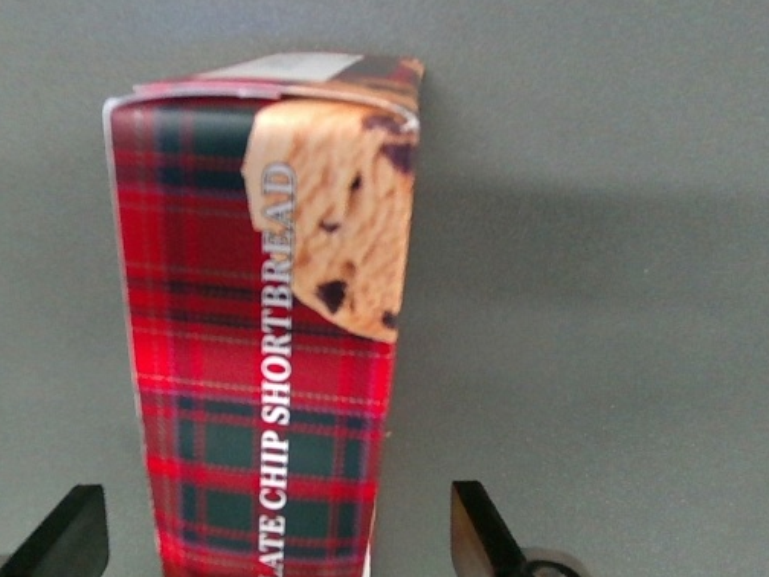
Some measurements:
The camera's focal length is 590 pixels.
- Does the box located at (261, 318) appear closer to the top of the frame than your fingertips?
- yes
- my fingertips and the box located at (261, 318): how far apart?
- 10.0 cm
